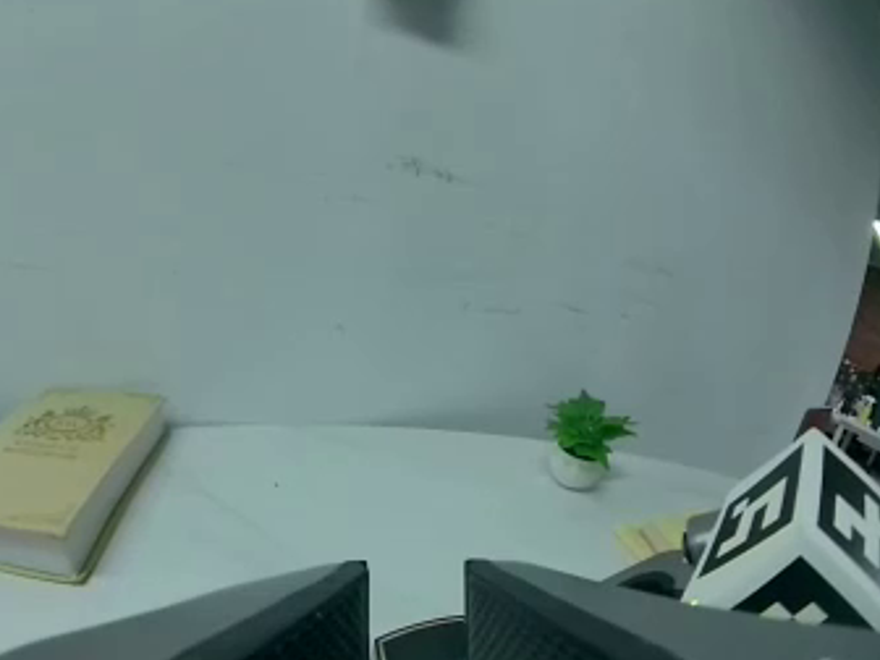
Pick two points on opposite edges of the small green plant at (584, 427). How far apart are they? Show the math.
Physical span ≈ 7.5 cm
Edges: (551, 407), (609, 442)
Span in pixels = √((609 - 551)² + (442 - 407)²) = 68 px
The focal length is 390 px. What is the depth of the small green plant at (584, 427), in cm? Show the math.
Distance from the camera = focal length · physical span / span in pixels = 390 · 7.5 / 68 = 43.0 cm
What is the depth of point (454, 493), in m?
0.393
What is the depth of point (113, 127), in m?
0.287
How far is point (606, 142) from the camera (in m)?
0.483
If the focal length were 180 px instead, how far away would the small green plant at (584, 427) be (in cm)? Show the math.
Distance from the camera = focal length · physical span / span in pixels = 180 · 7.5 / 68 = 19.9 cm
